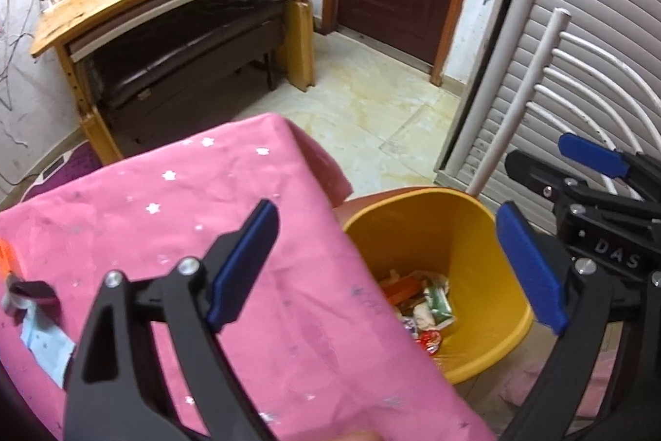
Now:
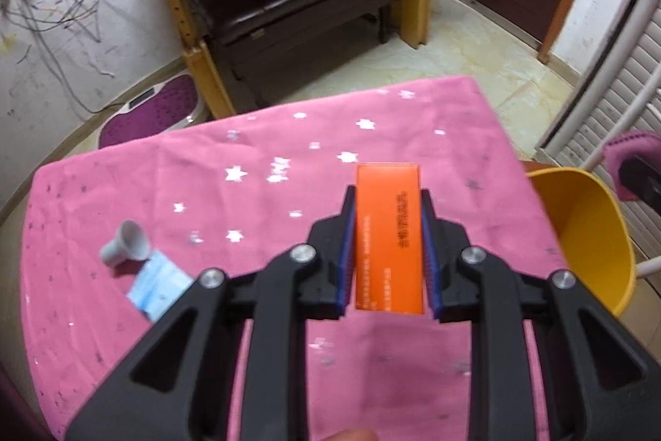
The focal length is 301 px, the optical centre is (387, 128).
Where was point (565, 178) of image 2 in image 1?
[428, 200]
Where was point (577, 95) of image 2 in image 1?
[464, 110]
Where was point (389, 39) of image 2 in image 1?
[278, 85]
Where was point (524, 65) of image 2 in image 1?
[416, 91]
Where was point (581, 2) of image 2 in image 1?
[467, 18]
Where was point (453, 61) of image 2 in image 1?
[342, 98]
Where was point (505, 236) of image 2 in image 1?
[295, 280]
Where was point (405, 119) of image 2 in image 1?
[203, 166]
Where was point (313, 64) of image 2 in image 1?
[206, 119]
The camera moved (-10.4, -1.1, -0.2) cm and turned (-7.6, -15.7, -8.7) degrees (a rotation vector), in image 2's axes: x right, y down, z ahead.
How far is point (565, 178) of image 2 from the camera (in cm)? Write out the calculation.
Match in image 1: (428, 200)
Lens distortion: too large to triangulate
Depth by eye ≈ 35.7 cm
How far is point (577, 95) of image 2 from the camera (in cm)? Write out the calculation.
Match in image 1: (464, 110)
Lens distortion: too large to triangulate
Depth by eye ≈ 78.4 cm
